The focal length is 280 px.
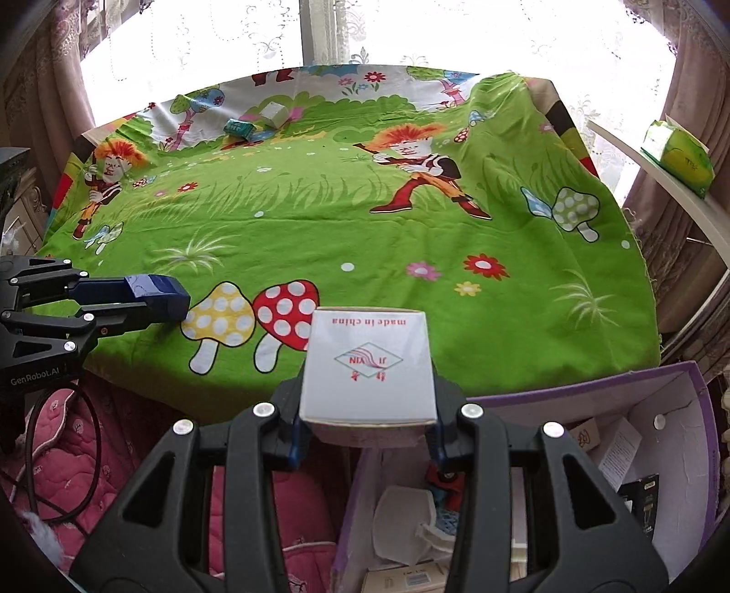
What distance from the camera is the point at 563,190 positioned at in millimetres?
238

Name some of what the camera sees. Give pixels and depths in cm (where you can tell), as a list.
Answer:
- green cartoon cloth (347, 228): 24.3 cm
- teal packet (240, 128): 44.6 cm
- open purple box (675, 392)
- small white box (274, 114): 44.6 cm
- white carton (368, 365): 8.3 cm

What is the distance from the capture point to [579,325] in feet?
0.518

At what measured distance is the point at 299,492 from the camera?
5.96 inches

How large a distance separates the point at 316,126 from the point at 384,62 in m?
0.240

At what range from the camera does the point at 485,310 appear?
0.570 feet

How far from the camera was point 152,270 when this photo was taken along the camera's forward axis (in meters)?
0.214

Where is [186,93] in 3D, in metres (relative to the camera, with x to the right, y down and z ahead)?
(-0.486, -0.505, 0.494)

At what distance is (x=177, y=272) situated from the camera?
0.212 m

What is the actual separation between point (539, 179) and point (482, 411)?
0.967ft

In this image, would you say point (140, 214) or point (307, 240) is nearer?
point (307, 240)

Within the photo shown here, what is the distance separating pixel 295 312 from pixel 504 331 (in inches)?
5.41

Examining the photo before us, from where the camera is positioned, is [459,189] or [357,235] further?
[459,189]

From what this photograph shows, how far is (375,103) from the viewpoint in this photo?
461 millimetres

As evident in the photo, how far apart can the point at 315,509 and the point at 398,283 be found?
0.177 metres

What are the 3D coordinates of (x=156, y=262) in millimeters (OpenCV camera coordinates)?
(-214, -21, 222)

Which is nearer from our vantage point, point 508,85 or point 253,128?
point 508,85

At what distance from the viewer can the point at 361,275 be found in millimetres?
203
